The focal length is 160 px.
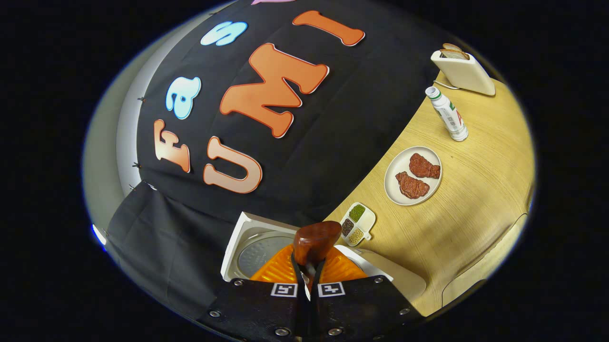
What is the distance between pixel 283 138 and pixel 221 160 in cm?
30.9

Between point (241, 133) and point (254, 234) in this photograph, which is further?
point (241, 133)

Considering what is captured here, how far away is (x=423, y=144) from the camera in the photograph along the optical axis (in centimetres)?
38.3

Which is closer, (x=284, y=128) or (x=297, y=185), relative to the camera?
(x=284, y=128)

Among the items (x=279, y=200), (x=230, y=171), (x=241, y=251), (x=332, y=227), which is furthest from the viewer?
(x=279, y=200)

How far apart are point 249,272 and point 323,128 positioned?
1.819 ft

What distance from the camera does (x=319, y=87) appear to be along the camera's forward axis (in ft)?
1.46

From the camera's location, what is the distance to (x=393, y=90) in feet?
1.41

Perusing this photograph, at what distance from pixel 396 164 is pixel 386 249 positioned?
1.035 ft

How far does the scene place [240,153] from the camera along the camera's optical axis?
59.7cm

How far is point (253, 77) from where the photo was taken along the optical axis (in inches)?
16.16

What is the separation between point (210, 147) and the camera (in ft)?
1.87

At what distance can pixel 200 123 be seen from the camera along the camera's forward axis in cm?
50.0

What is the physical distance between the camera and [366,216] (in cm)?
49.0

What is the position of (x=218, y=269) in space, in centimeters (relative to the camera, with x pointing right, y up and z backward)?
(-55.4, -67.7, -66.3)

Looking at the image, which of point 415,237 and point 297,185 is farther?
point 297,185

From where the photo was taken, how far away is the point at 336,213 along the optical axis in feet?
2.27

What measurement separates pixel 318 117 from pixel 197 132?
1.704 ft

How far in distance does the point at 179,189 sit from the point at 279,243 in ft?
2.83

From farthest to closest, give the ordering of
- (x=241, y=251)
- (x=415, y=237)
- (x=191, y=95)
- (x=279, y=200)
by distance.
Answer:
(x=279, y=200), (x=191, y=95), (x=415, y=237), (x=241, y=251)

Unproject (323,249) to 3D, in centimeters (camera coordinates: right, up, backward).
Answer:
(1.2, -5.8, -9.2)

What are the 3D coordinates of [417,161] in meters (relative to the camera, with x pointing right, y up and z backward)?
(0.340, 0.046, -0.379)

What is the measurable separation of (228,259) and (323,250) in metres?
0.24
